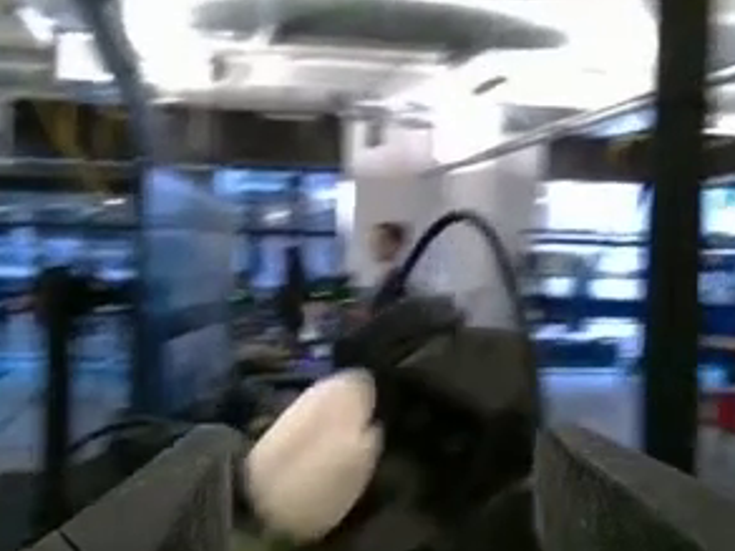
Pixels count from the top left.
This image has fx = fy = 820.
Q1. which is deeper the spot at pixel x=64, y=353 or the spot at pixel x=378, y=162
[A] the spot at pixel x=378, y=162
[B] the spot at pixel x=64, y=353
A1. A

Q2. Is the spot at pixel x=179, y=539 farther from the camera than the spot at pixel x=222, y=381, or is it the other way around?
[A] the spot at pixel x=179, y=539
[B] the spot at pixel x=222, y=381
A2. B

Q3. Let me know the depth of the spot at pixel x=270, y=127.
[A] 17.4 feet
[B] 36.7 feet
A3. A

Q4. How far back from the lens is the spot at pixel x=260, y=252?
[A] 17.1 feet
[B] 3.8 feet
[C] 8.1 feet
A4. A

Q5. Compute the depth of the spot at pixel x=665, y=169 in camera coordinates.
[A] 3.9 feet
[B] 1.9 feet
[C] 7.8 feet
[D] 0.9 feet
A5. B

Q6. Could you work out the distance between the spot at pixel x=665, y=169 and the spot at pixel x=64, y=353?
[A] 1.5 feet
[B] 2.9 feet
A6. B

